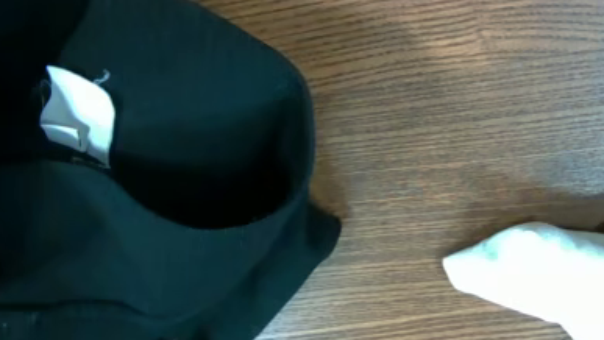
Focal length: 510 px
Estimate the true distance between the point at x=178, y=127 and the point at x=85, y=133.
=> Approximately 4.2 centimetres.
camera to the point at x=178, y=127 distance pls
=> Approximately 22.5 centimetres.
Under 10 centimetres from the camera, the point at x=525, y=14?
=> No.
